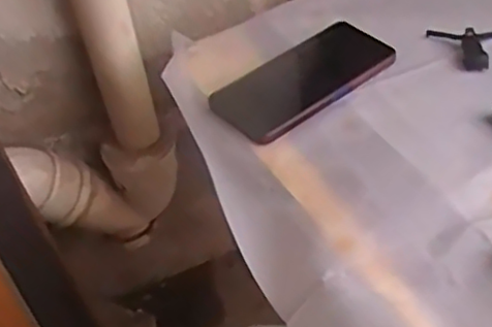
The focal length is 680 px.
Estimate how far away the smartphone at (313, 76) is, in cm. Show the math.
Edges: (230, 125), (379, 40)
Actual size across the line of sight ≈ 15.4 cm
Size in the image = sqrt((379 - 230)^2 + (125 - 40)^2) = 172 px
Depth = focal length * actual size / size in the image = 680 * 15.4 / 172 = 60.9 cm
